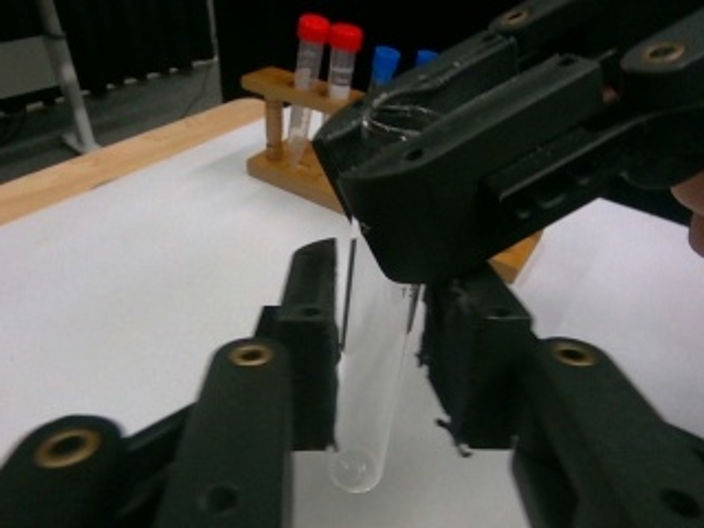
Depth to the spot at pixel (163, 82), please. Round it. Say it as you would aloud.
Answer: Eighty-nine inches.
What depth does the camera see the spot at pixel (102, 141) at? Round it. Say it as you would aloud.
Answer: Sixty-nine inches.
Tell me whether the spot at pixel (529, 350) is closer to the camera than the spot at pixel (665, 359).
Answer: Yes.
Tell me the distance between the camera and the spot at pixel (64, 311). Round it. Say it as you would aloud.
Answer: Eleven inches.
depth of the spot at pixel (97, 60)
Round it. Say it as you would aloud.
Answer: Seventy-nine inches.
Does the spot at pixel (529, 454) fall at a range of less than 1.8 inches from the camera?
Answer: No.
dist the spot at pixel (665, 359) to the spot at pixel (102, 141)? Round it. Say it as you would aloud.
Answer: Seventy-six inches.
Report the point-to-point distance between the spot at pixel (64, 311) and the spot at pixel (163, 82). Round it. Say it as you would aloud.
Answer: Ninety inches.
